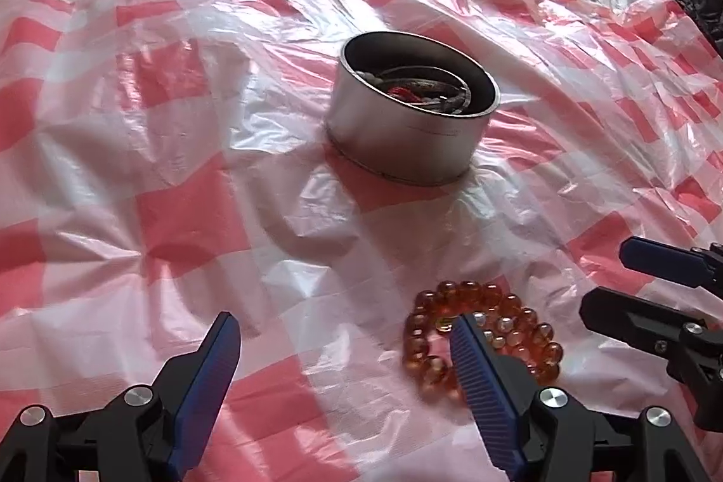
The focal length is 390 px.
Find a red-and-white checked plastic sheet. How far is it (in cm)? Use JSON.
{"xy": [92, 188], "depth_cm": 17.5}
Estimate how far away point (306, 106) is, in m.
0.23
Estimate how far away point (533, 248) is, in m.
0.20
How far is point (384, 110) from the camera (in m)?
0.19
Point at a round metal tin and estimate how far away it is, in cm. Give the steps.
Position in the image: (396, 137)
Opposite edges: (334, 81), (482, 135)
Apparent span = √((482 - 334)² + (135 - 81)²) = 158 px
True span ≈ 8.6 cm
Distance from the camera = focal length · true span / apparent span = 390 · 8.6 / 158 = 21.2 cm
